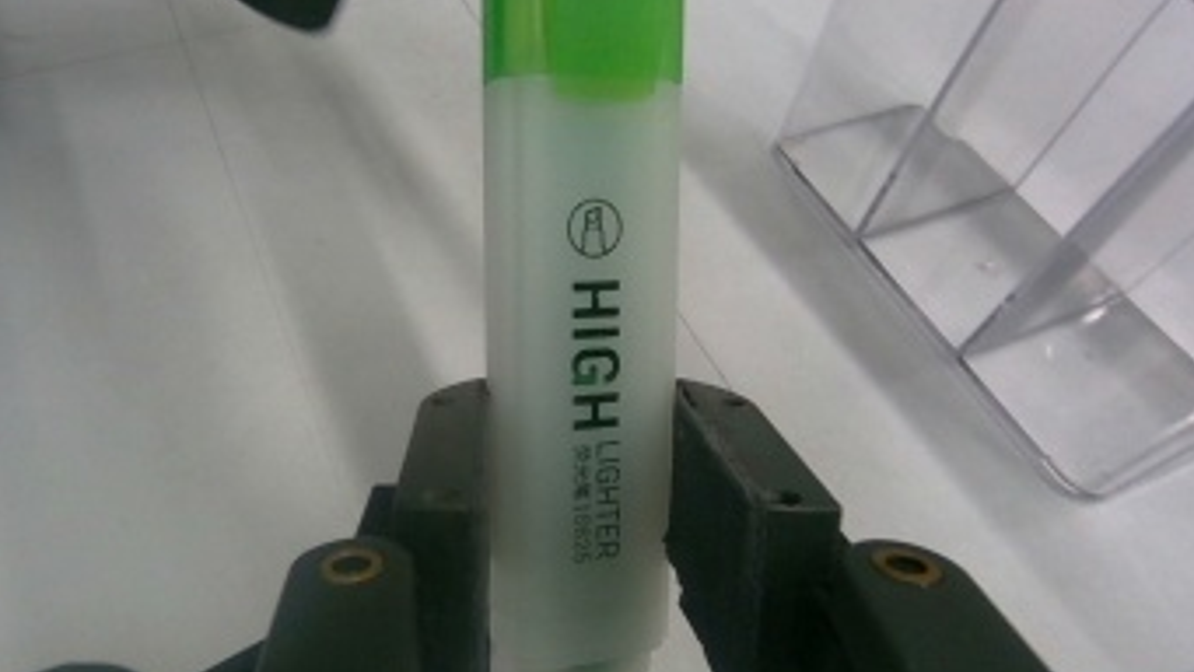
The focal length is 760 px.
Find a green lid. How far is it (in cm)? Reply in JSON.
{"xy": [582, 33], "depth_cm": 7.4}
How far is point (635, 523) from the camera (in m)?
0.089
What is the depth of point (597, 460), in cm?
8.6
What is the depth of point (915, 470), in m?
0.172
